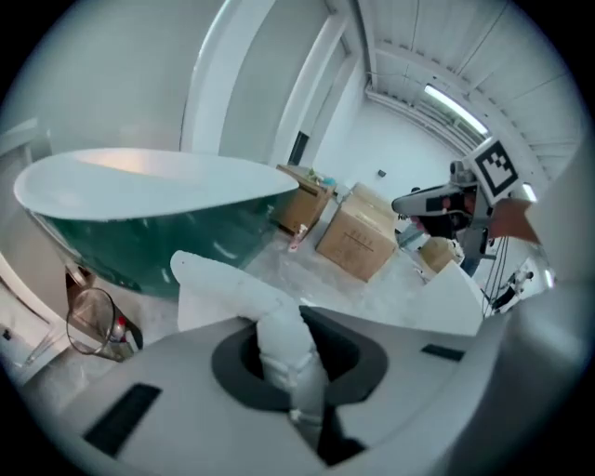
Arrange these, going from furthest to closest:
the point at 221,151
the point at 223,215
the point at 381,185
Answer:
the point at 381,185
the point at 221,151
the point at 223,215

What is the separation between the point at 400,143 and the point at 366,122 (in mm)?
911

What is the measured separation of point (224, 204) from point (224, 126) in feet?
3.315

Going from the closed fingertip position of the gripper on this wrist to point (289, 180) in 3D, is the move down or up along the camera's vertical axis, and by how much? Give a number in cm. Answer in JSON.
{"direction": "up", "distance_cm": 43.7}

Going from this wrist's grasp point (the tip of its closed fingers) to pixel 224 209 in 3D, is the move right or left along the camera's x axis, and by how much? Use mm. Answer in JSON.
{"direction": "left", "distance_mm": 195}

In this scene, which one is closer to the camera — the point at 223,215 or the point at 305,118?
the point at 223,215

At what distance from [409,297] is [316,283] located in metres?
1.185

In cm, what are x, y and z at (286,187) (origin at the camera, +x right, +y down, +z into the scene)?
(-6.8, -28.3, 77.1)

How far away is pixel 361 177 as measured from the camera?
312.7 cm

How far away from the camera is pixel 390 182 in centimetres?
288.3

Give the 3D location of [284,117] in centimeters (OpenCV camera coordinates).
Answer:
(-15.9, -128.7, 123.5)

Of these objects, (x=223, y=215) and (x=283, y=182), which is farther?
(x=283, y=182)

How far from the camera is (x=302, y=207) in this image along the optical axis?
3.695ft

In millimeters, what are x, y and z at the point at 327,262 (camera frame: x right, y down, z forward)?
(254, 226, 1203)

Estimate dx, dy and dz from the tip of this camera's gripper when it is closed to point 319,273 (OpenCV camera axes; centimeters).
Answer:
(15.1, 23.2, 94.7)

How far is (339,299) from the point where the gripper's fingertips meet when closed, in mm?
940

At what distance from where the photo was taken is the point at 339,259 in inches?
47.19

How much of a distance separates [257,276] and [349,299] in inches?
26.32

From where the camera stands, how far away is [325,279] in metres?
1.033

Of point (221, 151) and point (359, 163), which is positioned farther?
point (359, 163)

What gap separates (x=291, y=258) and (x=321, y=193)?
1.791ft

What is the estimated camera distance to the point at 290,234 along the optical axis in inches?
51.05

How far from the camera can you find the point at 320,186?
1.014m

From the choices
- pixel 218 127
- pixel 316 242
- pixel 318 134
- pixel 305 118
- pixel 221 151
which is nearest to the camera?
pixel 218 127

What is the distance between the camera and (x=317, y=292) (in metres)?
0.905

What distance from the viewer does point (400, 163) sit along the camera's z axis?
8.533 feet

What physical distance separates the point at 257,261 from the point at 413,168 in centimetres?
374.8
